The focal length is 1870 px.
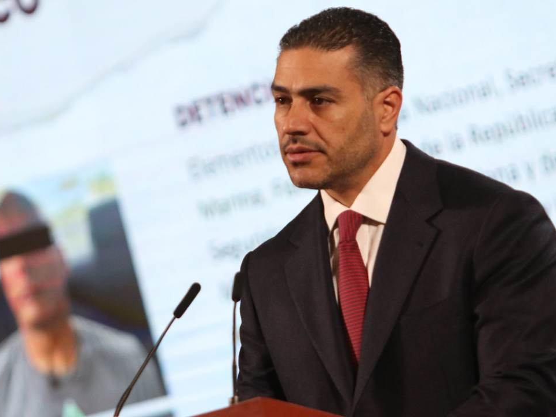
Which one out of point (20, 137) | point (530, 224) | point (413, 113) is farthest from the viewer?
point (20, 137)

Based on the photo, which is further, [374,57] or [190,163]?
[190,163]

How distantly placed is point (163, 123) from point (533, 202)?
15.6 feet

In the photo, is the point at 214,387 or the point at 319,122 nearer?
the point at 319,122

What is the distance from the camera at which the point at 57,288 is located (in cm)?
922

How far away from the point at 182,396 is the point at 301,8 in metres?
1.92

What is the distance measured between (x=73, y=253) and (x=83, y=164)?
0.44 metres

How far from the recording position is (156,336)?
8.81 m

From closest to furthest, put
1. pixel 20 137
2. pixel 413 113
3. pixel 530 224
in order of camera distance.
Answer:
1. pixel 530 224
2. pixel 413 113
3. pixel 20 137

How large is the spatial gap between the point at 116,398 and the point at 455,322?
5098mm

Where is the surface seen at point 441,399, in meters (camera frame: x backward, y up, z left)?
(-4.13, -0.42, -0.36)

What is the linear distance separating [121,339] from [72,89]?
49.2 inches

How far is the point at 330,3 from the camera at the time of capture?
831 centimetres

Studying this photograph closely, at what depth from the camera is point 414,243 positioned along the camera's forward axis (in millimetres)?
4256

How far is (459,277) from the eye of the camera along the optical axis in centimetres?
411

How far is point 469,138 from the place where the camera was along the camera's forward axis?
7.70 metres

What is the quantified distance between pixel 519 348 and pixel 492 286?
0.18 m

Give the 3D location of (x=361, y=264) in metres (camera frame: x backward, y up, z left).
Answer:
(-4.37, -0.13, -0.20)

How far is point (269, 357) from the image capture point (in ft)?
15.4

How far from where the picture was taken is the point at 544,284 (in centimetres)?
405

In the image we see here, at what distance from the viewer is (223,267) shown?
856cm

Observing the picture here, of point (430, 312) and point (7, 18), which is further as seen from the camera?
point (7, 18)

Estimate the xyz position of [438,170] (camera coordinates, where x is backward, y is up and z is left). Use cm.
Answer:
(-450, 9, -39)
